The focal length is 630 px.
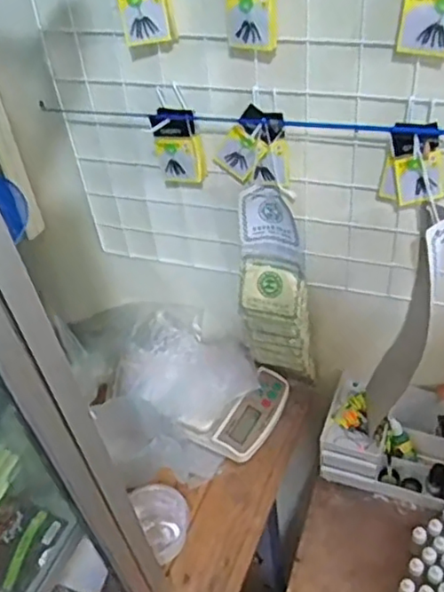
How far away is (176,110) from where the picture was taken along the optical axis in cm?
74.9

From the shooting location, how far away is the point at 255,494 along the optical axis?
0.901 metres

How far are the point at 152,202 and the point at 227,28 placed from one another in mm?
287

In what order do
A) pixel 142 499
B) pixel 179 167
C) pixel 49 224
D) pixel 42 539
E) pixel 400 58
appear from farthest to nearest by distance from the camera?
pixel 49 224 → pixel 142 499 → pixel 179 167 → pixel 42 539 → pixel 400 58

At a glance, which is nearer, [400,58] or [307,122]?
[400,58]

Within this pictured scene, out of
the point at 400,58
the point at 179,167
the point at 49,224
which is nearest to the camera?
the point at 400,58

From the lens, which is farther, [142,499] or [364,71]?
[142,499]

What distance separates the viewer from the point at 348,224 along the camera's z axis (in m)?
0.800

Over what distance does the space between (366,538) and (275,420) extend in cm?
20.5

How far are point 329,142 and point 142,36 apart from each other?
0.242 m

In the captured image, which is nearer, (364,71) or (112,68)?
(364,71)

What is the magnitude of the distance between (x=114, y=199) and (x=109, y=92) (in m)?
0.167

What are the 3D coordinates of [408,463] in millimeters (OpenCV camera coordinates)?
(278, 250, 929)

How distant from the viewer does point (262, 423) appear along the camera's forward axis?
3.038ft

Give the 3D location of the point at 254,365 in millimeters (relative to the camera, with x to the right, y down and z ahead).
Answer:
(52, 110, 997)

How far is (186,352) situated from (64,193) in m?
0.304

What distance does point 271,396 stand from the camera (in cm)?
96.0

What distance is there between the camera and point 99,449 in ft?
1.870

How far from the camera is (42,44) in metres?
0.768

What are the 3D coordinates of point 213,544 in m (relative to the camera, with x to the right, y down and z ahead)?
(-0.011, 0.333, 0.841)

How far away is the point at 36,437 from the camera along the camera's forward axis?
47.7 centimetres

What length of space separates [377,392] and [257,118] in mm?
453

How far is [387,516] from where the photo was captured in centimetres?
89.8
